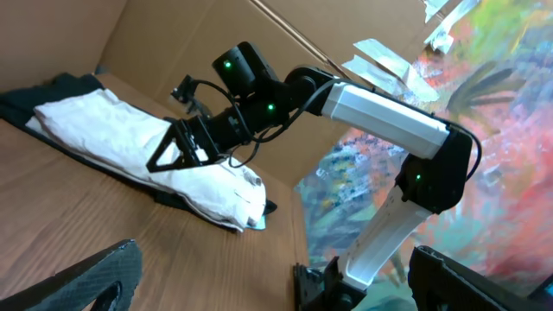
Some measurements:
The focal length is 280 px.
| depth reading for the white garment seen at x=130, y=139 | 0.66m. |
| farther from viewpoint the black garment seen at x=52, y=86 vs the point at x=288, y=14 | The point at x=288, y=14. |
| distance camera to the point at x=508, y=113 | 0.96m. |
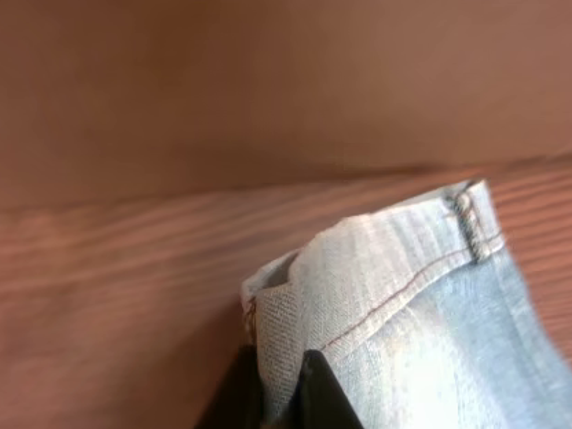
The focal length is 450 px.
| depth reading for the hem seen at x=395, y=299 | 0.23m. |
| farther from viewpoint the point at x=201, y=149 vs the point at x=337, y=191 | The point at x=337, y=191. |
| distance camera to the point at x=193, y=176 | 0.24m. |
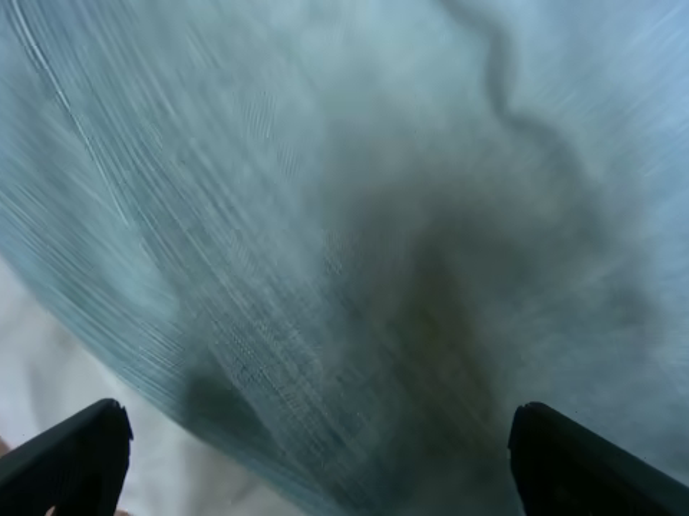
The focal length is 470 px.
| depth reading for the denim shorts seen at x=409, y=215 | 0.14m. |
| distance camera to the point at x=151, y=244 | 0.13m. |
